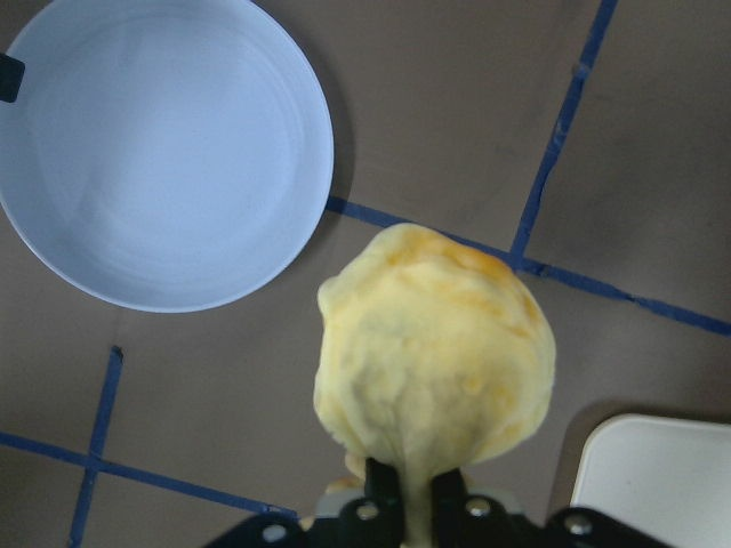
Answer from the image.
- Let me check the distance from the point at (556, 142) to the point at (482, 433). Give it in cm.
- ~26.3 centimetres.
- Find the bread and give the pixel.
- (435, 341)
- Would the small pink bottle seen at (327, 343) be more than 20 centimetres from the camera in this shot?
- Not in view.
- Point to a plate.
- (159, 148)
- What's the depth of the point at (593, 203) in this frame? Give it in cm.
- ~36.2 centimetres.
